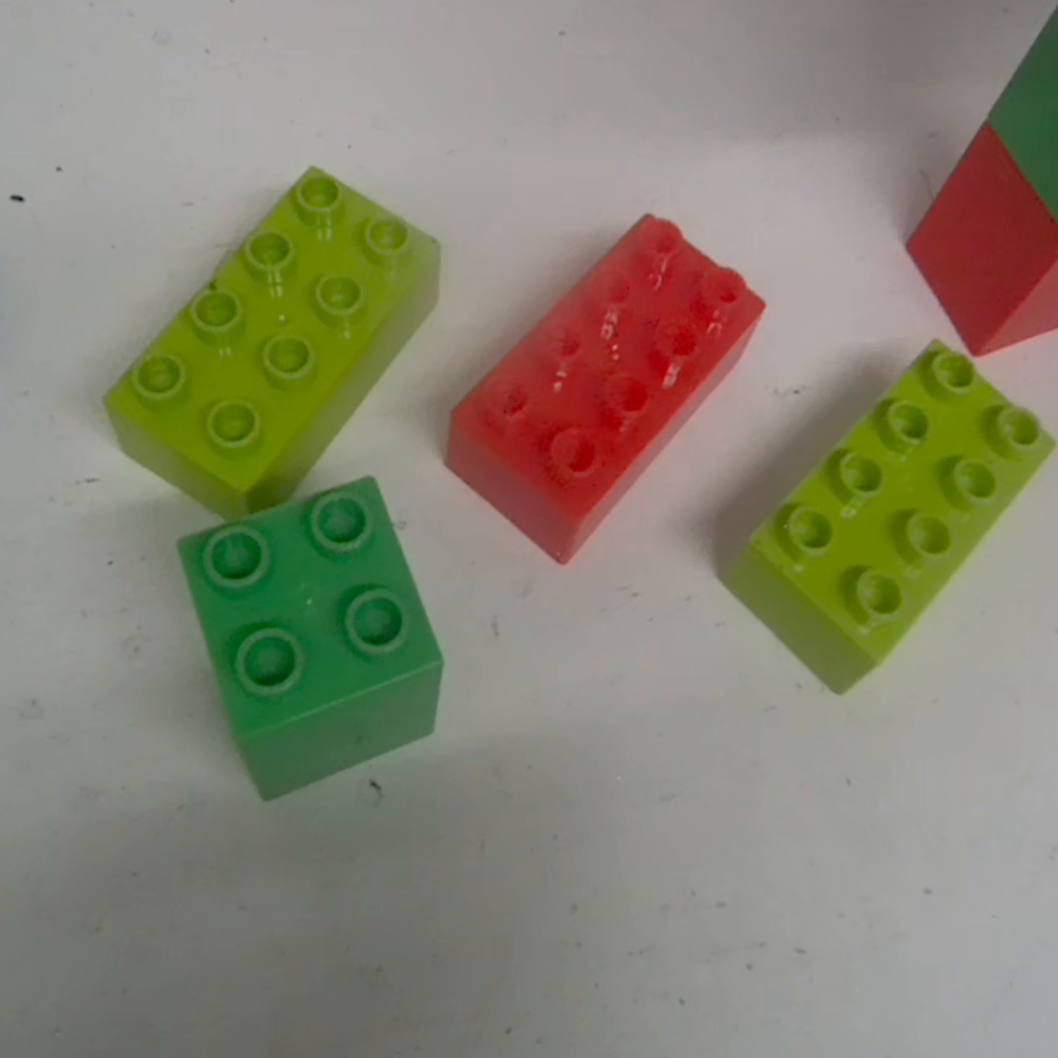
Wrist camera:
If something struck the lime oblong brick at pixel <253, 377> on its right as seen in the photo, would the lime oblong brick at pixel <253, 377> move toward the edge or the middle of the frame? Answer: the edge
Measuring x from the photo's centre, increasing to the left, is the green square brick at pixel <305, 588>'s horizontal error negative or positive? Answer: positive
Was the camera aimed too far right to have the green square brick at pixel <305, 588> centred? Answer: yes
